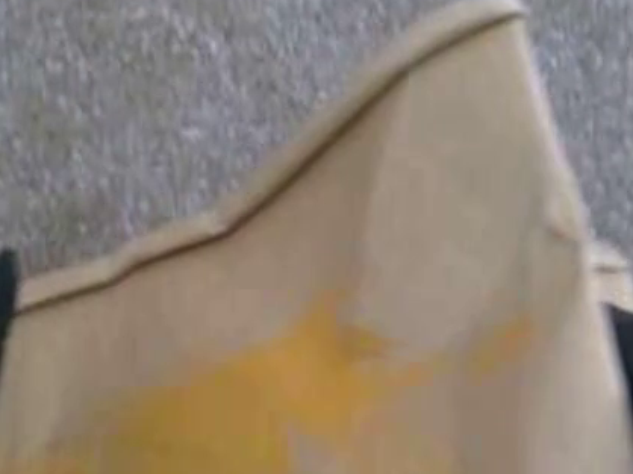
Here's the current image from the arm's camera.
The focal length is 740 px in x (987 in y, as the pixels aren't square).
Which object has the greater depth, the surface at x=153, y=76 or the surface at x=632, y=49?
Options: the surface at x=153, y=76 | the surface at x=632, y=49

the surface at x=632, y=49

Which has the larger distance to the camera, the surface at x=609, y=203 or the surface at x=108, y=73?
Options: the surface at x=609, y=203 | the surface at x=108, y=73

the surface at x=609, y=203

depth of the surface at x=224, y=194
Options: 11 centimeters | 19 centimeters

19 centimeters

